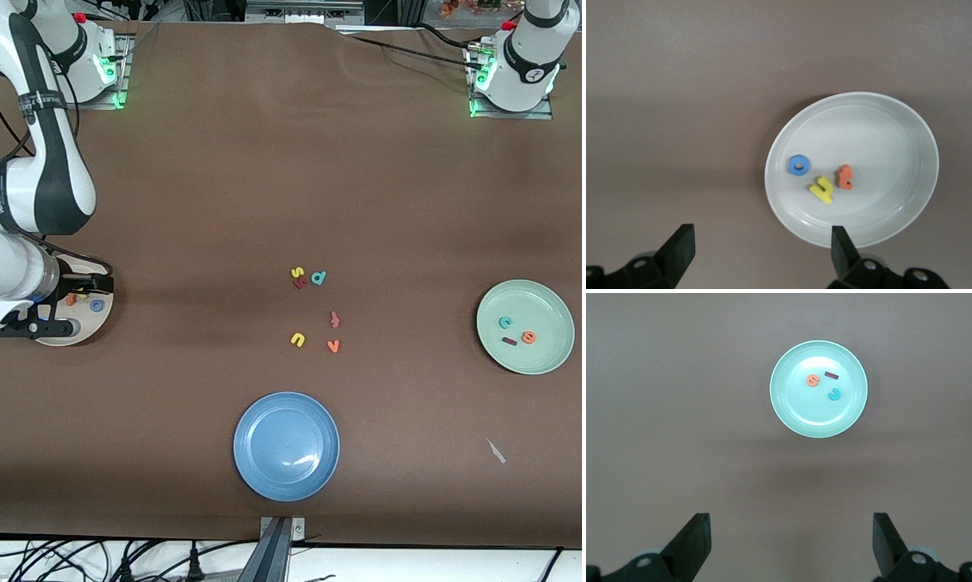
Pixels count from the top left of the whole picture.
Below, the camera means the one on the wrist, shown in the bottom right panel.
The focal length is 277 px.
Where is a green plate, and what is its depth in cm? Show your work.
Position in the image: (794, 411)
Opposite edges: (769, 389), (868, 389)
Span in pixels = 868 − 769 = 99 px
Real span ≈ 19.8 cm
Depth = focal length × real span / span in pixels = 277 × 19.8 / 99 = 55.4 cm
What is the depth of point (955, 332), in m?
0.551
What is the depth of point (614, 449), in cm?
62.0
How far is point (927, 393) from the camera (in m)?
0.571
